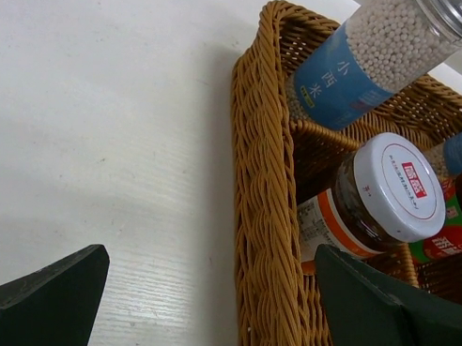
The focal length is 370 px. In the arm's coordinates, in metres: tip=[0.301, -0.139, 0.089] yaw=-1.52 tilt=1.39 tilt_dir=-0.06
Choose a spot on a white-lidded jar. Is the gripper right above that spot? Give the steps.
White-lidded jar: pixel (381, 203)
Spot straight below the gripper: (145, 296)
Gap right in the picture: about 0.082 m
Gap up in the picture: about 0.033 m
Picture right, in the arm's axes = (cos(yaw), sin(yaw)) = (cos(-1.52), sin(-1.52)) = (0.051, -0.999)
Picture up, in the arm's axes = (-sin(yaw), cos(yaw)) = (0.999, 0.051)
Move = gap right * picture right + gap up * picture up = 0.082 * (0.051, -0.999) + 0.033 * (0.999, 0.051) = (0.037, -0.080) m
New position = tip + move = (0.301, -0.139) + (0.037, -0.080) = (0.338, -0.219) m
Distance to move = sqrt(0.037^2 + (-0.080)^2) = 0.088 m
Lined up (within 0.02 m)? 0.088 >= 0.02, so no
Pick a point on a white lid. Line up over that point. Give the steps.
White lid: pixel (398, 184)
Spot straight below the gripper: (145, 296)
Gap right in the picture: about 0.093 m
Gap up in the picture: about 0.045 m
Picture right, in the arm's axes = (cos(yaw), sin(yaw)) = (cos(-1.52), sin(-1.52)) = (0.051, -0.999)
Picture up, in the arm's axes = (-sin(yaw), cos(yaw)) = (0.999, 0.051)
Move = gap right * picture right + gap up * picture up = 0.093 * (0.051, -0.999) + 0.045 * (0.999, 0.051) = (0.050, -0.091) m
New position = tip + move = (0.301, -0.139) + (0.050, -0.091) = (0.351, -0.230) m
Distance to move = sqrt(0.050^2 + (-0.091)^2) = 0.104 m
Lined up before moving (within 0.02 m)? 0.104 >= 0.02, so no
